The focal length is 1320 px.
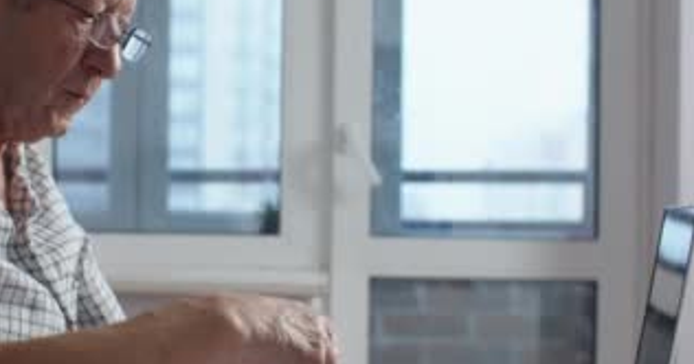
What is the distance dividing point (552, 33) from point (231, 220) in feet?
2.43

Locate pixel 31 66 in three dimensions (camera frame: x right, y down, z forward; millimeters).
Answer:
(-328, -120, 1358)

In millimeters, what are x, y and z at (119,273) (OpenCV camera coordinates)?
(-446, 179, 2571)

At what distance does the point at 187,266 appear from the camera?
2.65 meters

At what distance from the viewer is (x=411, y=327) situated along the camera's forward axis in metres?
2.64

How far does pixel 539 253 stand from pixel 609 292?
16 centimetres

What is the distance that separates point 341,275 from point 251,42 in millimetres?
505

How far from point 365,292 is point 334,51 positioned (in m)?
0.48

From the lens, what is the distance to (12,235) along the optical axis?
1340 mm

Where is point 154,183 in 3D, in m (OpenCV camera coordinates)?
(-0.39, 0.00, 2.68)

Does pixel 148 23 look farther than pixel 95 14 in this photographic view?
Yes

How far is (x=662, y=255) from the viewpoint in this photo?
1.33m

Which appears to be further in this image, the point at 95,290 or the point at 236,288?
the point at 236,288

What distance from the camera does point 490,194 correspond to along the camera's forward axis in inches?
105

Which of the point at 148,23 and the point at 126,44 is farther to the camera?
the point at 148,23

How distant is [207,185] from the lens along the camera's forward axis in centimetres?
268

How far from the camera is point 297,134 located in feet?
8.69

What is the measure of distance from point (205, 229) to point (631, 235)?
2.76 feet

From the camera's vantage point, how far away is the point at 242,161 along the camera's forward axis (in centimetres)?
267

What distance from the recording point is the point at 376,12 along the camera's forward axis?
2666 mm

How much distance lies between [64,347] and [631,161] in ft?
5.87
